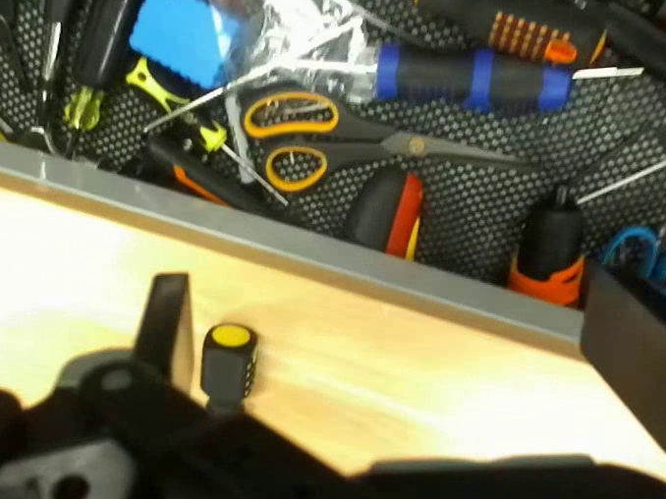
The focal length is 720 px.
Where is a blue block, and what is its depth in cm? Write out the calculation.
Pixel: (184, 37)
Edges: (140, 9), (227, 56)
Size in the image = √((227 − 140)² + (56 − 9)²) = 99 px
Actual size ≈ 6.3 cm
Depth = focal length × actual size / size in the image = 720 × 6.3 / 99 = 45.8 cm
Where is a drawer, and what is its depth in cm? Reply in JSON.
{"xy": [445, 285], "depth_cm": 43.6}
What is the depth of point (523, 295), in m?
0.449
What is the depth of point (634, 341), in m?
0.144
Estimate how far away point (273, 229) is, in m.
0.450
